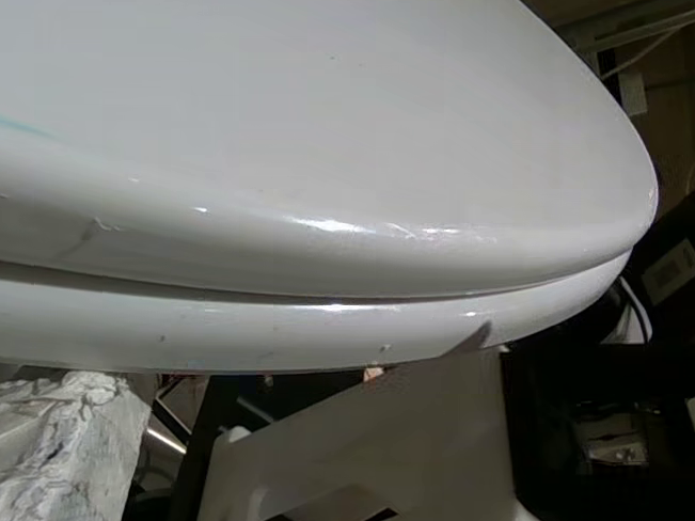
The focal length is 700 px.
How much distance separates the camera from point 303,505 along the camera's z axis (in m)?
0.42

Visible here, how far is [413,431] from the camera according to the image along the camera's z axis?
1.257ft

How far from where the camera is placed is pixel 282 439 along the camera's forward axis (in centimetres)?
46.6

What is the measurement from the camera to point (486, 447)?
0.34m

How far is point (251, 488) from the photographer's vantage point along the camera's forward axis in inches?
17.88

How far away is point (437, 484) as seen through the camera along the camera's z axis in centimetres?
35.0
